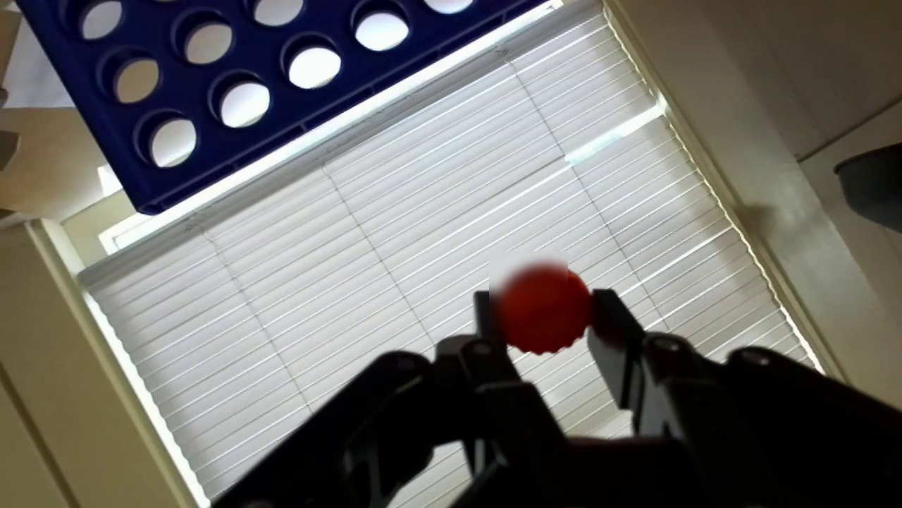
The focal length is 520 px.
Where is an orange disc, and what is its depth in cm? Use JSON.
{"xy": [542, 309], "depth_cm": 15.3}
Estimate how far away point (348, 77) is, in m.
0.224
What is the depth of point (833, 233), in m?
0.794
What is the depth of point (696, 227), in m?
0.801
